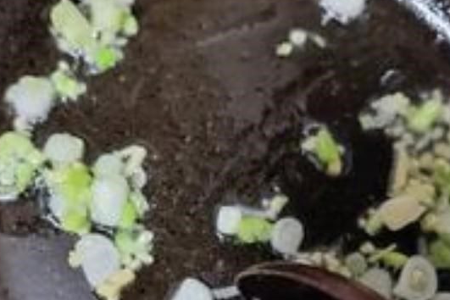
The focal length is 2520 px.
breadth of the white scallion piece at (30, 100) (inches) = 0.5
